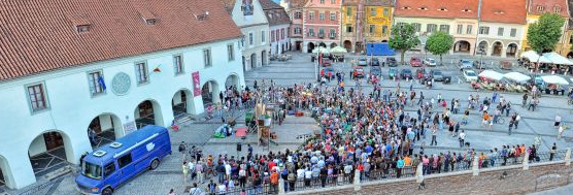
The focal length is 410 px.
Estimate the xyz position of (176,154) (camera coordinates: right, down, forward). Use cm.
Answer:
(-619, 322, 2354)

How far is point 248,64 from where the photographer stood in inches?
1875

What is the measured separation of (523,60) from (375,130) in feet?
116

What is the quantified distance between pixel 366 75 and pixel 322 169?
2635cm

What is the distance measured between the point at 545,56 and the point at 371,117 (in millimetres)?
27090

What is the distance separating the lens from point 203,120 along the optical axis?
2954 centimetres

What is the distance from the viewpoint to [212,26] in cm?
3097

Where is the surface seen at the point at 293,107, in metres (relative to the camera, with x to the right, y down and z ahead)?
(0.55, 0.79, 31.30)

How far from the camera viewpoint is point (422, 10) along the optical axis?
55698 millimetres

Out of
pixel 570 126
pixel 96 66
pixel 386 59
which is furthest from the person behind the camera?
pixel 386 59

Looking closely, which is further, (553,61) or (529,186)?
(553,61)

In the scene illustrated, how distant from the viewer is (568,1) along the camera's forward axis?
170ft

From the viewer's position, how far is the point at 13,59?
19616 mm

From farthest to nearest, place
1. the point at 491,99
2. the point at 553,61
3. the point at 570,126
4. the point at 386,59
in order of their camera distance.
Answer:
1. the point at 386,59
2. the point at 553,61
3. the point at 491,99
4. the point at 570,126

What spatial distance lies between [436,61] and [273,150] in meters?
35.5

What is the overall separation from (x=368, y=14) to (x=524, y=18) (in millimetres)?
19845

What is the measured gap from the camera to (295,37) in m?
61.3

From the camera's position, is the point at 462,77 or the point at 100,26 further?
the point at 462,77

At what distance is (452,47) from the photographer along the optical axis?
5674cm

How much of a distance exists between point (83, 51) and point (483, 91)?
33029 mm

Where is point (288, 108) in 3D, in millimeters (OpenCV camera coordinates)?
(154, 864, 31248)

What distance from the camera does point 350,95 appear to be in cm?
3241

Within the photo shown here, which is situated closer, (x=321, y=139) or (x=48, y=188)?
(x=48, y=188)
